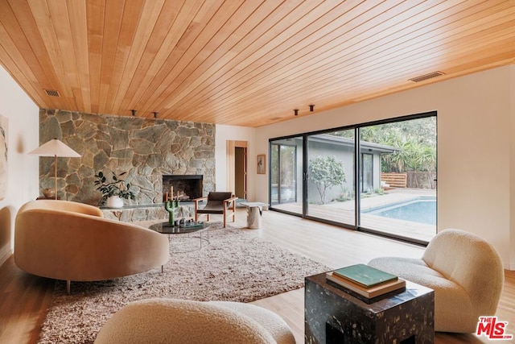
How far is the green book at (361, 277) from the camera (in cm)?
143.9
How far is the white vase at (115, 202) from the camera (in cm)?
599.6
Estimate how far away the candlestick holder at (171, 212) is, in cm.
380.9
